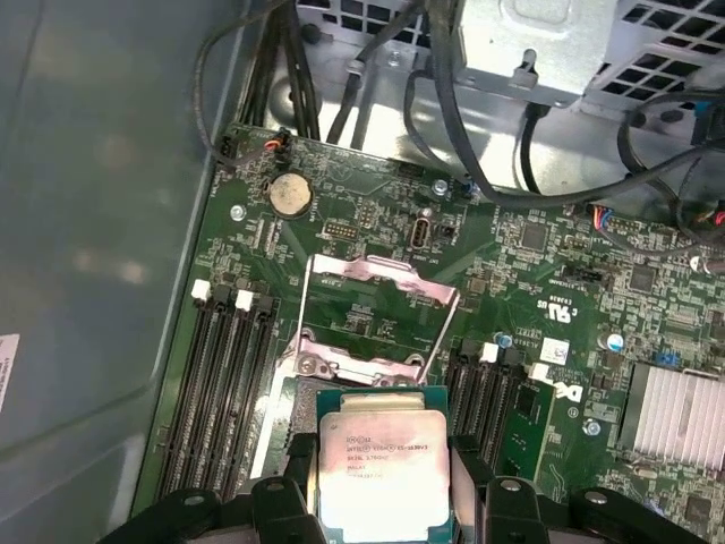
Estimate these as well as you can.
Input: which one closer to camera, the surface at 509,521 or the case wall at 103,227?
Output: I'd say the surface at 509,521.
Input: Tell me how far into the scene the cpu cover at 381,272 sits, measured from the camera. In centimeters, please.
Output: 22.1 centimeters from the camera.
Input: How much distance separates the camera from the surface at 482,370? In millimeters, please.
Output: Somewhere near 216 millimeters.
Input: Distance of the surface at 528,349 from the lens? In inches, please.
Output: Roughly 8.7 inches from the viewpoint.
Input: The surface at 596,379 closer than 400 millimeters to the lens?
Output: Yes
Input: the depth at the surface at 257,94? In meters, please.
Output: I'd say 0.238 meters.
